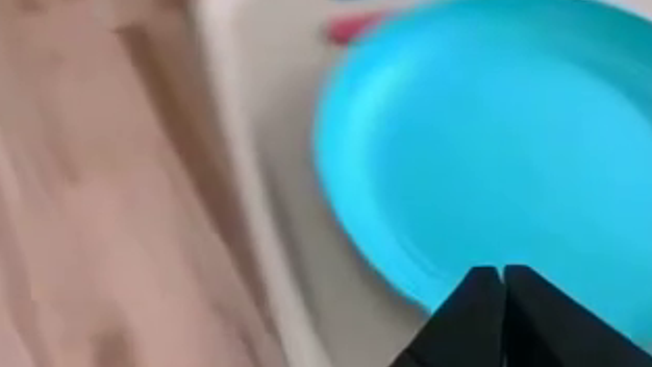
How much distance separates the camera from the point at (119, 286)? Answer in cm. 35.2 cm
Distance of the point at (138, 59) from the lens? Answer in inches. 17.6 in
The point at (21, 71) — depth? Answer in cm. 44.7 cm
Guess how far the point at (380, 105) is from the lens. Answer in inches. 15.2 in
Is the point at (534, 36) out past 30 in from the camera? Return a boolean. False
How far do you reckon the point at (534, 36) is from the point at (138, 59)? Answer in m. 0.251 m
